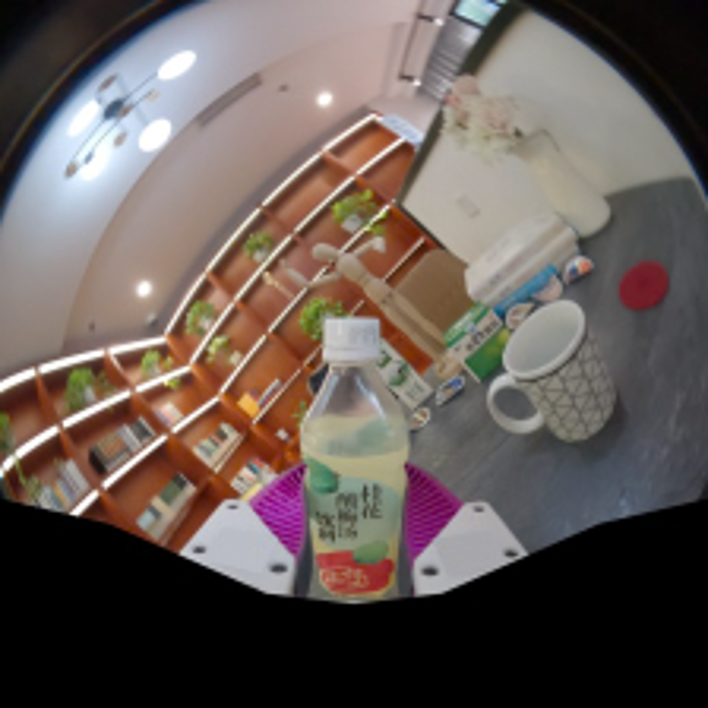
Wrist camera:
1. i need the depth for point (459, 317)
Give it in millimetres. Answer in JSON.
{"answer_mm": 1057}
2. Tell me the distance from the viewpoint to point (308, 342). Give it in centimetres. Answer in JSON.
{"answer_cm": 255}
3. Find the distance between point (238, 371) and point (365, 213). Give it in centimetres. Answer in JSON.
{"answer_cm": 190}
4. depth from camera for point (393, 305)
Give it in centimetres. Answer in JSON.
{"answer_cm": 46}
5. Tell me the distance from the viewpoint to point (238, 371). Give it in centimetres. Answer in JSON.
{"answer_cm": 257}
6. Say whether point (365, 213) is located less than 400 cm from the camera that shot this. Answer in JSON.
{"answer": true}
